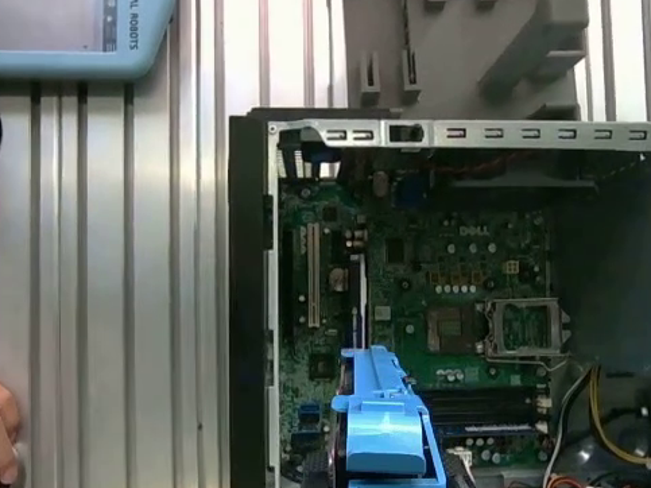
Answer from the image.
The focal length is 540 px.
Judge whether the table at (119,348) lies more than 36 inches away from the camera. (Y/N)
N
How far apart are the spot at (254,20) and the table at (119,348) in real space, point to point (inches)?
12.4 inches
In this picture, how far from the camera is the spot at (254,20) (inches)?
19.4 inches
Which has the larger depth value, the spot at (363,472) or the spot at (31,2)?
The spot at (31,2)
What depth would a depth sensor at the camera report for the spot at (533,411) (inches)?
17.2 inches
